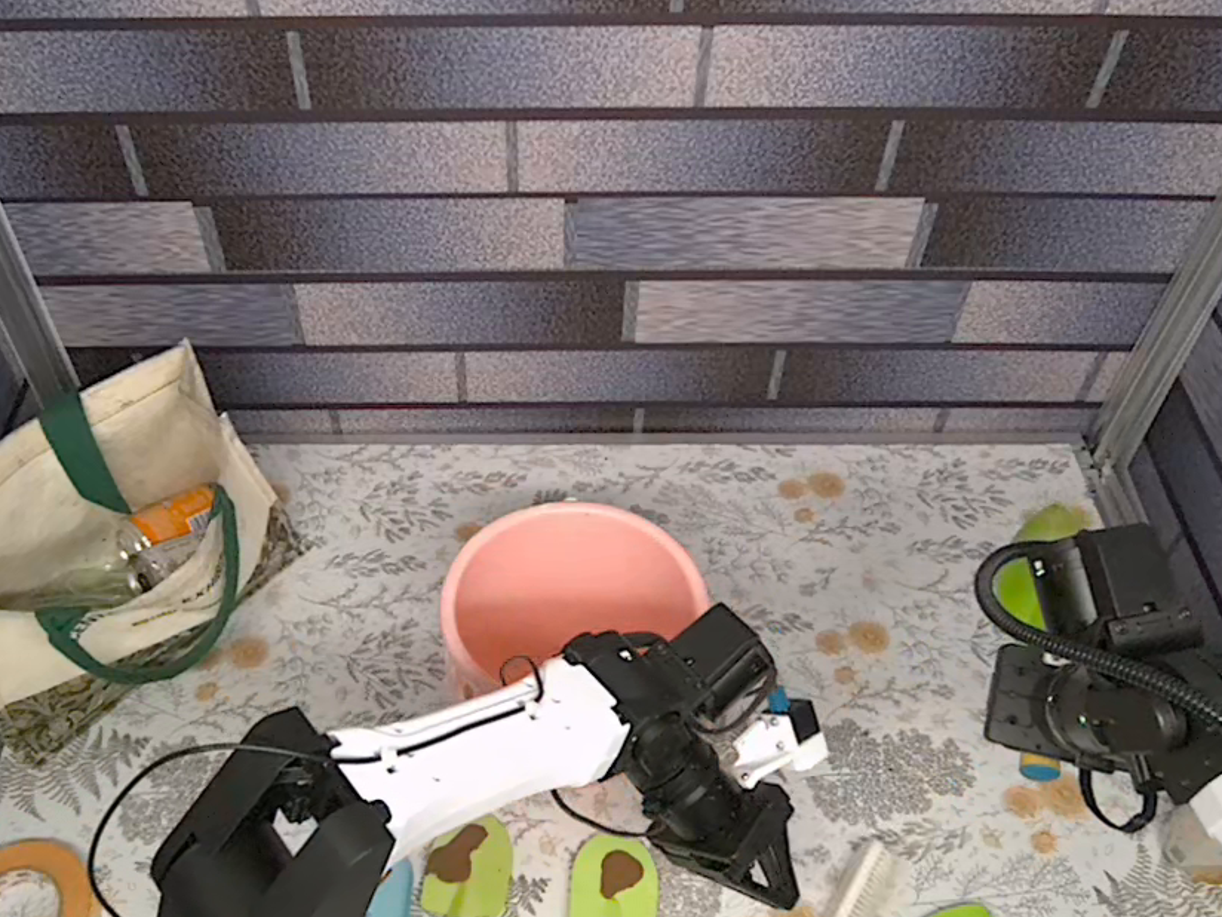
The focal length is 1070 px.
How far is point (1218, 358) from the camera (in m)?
1.090
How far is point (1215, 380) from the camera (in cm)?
109.8
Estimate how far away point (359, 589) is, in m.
1.107
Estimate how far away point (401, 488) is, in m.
1.197
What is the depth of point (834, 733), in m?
0.999
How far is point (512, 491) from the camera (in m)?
1.197
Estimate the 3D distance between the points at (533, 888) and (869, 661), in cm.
40.0
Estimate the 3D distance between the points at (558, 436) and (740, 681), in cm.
58.3
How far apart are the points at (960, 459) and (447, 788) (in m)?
0.892
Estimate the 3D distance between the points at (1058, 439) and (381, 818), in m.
1.051
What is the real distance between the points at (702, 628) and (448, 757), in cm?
23.7
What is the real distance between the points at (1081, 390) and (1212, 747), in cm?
85.3
